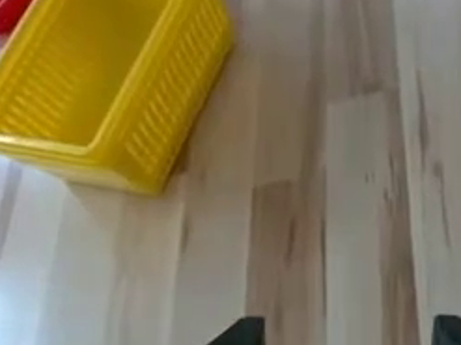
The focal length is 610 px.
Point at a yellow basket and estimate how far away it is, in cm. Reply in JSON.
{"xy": [99, 81], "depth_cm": 42.6}
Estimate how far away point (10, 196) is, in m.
0.42
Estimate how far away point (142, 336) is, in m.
0.33
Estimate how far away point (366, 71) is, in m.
0.36
